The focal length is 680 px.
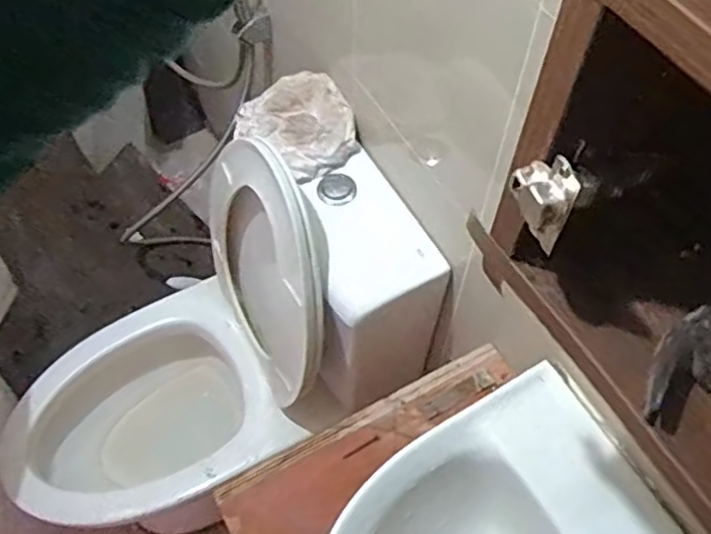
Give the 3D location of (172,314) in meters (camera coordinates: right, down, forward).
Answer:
(-0.320, 0.083, 1.178)

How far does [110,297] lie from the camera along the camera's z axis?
53.26 inches

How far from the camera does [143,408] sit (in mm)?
1274

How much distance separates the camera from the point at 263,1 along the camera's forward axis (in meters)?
1.113

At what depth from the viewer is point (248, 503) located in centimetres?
72.7

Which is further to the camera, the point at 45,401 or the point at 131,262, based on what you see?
the point at 131,262

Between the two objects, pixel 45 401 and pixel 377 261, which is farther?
pixel 45 401

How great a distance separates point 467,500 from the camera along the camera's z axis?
73.9cm

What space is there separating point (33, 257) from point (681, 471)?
1.088 metres

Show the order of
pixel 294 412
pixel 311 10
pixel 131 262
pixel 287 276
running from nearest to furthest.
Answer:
pixel 287 276
pixel 294 412
pixel 311 10
pixel 131 262

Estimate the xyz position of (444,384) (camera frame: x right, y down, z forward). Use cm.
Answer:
(10.7, 14.2, 81.4)

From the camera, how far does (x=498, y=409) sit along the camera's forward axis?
2.303 ft

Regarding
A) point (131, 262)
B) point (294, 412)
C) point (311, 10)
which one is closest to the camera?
point (294, 412)

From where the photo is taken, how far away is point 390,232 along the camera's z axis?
0.889 metres

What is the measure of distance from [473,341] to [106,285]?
0.796m

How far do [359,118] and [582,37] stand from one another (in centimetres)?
69.5

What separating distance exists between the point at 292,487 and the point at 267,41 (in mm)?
771

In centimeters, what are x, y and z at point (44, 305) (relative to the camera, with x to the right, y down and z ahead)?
(-55.9, 7.0, 121.4)

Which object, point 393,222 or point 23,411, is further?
point 23,411

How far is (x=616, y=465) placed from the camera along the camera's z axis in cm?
66.6

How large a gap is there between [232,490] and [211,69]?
4.408 feet

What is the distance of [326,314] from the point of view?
2.817 feet

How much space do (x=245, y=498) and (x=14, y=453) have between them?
1.559ft
